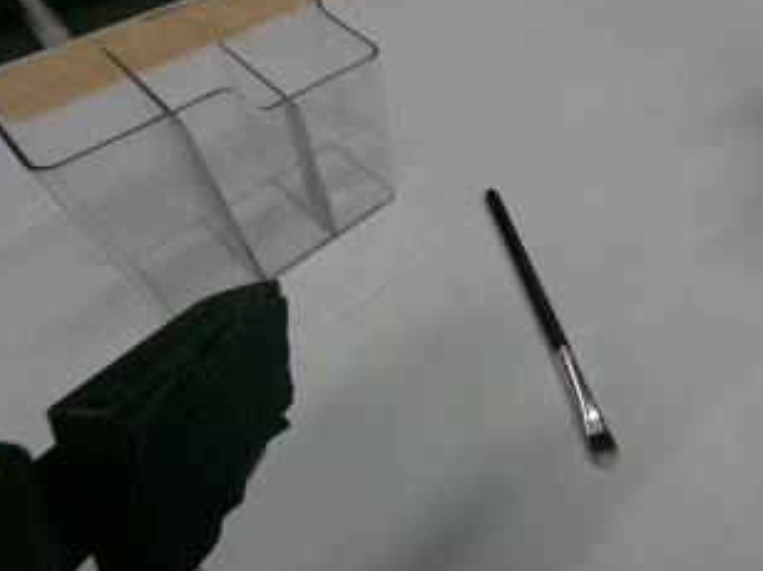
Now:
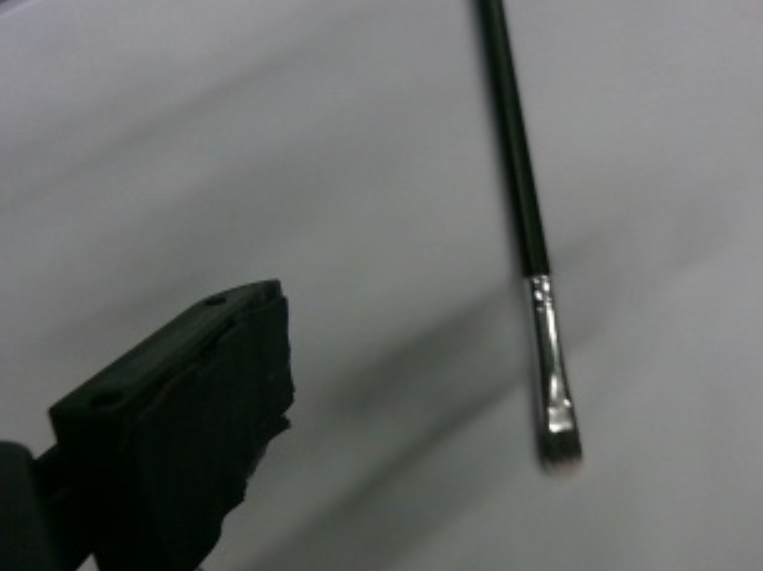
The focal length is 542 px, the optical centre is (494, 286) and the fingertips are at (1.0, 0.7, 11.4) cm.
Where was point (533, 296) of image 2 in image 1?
[563, 363]
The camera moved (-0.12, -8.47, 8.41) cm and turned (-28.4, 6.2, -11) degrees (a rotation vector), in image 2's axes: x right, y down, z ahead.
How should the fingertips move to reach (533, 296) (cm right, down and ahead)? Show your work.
Match in image 1: (563, 363)
Lens distortion: small
Without the rotation = (563, 363) rotated by (28.4, -6.2, 11) degrees = (516, 94)
Parallax in y = 94 - 296 = -202 px
Pixels from centre = 94 - 286 = -192 px
Depth = (focal length × move down - pixels from centre × move ahead) / parallax = (542 × (-8.47) - (-192) × 8.41) / (-202) = (-4590.74 - (-1614.72)) / (-202) = -2976.02 / (-202) = 14.7 cm
Right of the camera = (x - centre x) × depth / focal length = (533 - 494) × 14.7 / 542 = 1.1 cm
Down from the camera = (y - centre y) × depth / focal length = (296 - 286) × 14.7 / 542 = 0.3 cm
Offset = (right, down, depth) - fingertips = (1.1, 0.3, 14.7) - (1.0, 0.7, 11.4) = (0.1, -0.4, 3.3) cm
Would closing now pinch that exact spot? no
